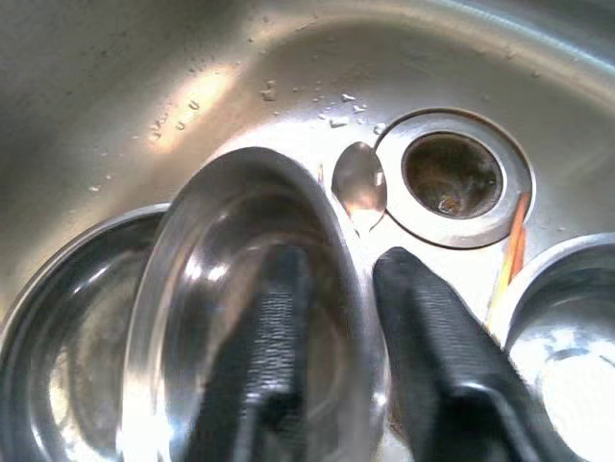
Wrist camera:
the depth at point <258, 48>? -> About 289 mm.
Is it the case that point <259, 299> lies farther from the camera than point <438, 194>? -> No
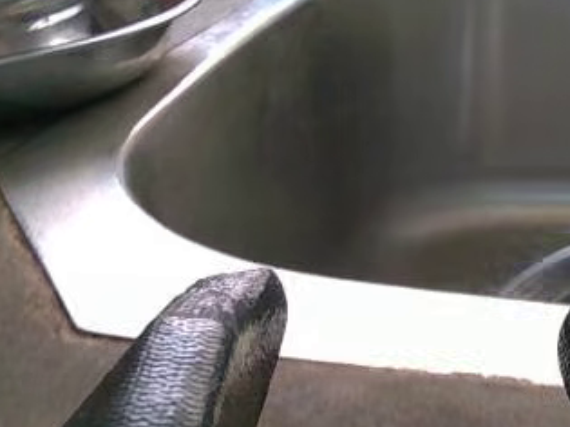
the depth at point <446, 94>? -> About 549 mm.
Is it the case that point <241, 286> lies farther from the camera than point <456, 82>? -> No
